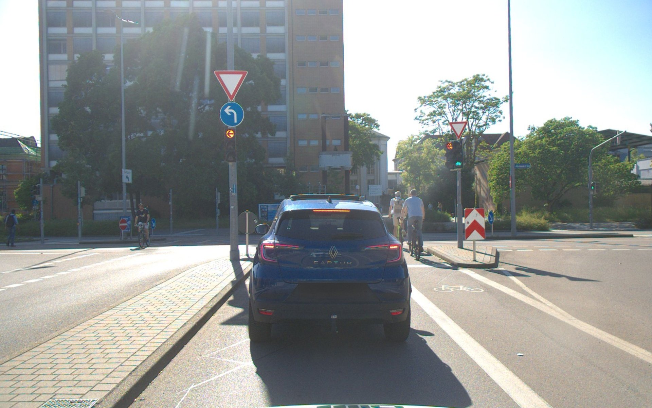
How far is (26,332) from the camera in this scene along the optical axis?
656 cm

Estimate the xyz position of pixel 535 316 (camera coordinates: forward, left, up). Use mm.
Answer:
(7589, -2831, -1527)

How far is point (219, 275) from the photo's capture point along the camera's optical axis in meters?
10.8

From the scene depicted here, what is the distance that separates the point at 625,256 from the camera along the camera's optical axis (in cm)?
1502

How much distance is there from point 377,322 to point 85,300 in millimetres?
5545

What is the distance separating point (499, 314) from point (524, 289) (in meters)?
2.47

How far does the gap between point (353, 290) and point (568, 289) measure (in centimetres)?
583

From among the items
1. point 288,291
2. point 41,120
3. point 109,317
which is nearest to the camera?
point 288,291

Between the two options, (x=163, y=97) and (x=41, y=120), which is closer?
(x=163, y=97)

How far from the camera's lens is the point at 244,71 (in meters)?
13.9

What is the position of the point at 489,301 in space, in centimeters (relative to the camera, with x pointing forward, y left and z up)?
(862, -248, -151)

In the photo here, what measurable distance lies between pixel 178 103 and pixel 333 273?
48057 mm

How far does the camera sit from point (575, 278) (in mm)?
11226

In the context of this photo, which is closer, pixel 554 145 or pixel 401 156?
pixel 554 145

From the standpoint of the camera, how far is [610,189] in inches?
1934

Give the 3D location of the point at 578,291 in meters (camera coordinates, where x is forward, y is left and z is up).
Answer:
(9.64, -4.35, -1.53)

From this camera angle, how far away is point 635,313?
781cm

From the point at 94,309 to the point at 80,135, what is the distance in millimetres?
46447

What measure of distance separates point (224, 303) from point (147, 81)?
47635 millimetres

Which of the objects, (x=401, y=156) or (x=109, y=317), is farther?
(x=401, y=156)

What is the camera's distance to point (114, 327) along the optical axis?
20.7 ft

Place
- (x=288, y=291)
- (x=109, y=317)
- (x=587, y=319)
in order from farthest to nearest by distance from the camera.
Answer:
1. (x=587, y=319)
2. (x=109, y=317)
3. (x=288, y=291)

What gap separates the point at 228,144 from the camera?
5418 centimetres
